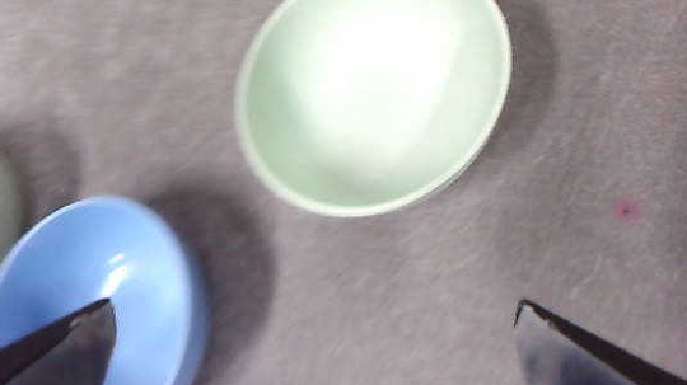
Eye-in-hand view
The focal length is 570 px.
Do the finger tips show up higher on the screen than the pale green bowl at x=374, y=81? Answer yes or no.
No.
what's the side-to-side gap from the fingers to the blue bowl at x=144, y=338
0.104 m to the left to line up with the blue bowl at x=144, y=338.
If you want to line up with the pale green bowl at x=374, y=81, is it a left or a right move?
The pale green bowl at x=374, y=81? right.
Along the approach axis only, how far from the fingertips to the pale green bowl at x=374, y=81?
Still 0.220 m.
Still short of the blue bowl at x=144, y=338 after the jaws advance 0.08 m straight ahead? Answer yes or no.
Yes.
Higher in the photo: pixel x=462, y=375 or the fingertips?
In the photo, the fingertips appear higher than pixel x=462, y=375.
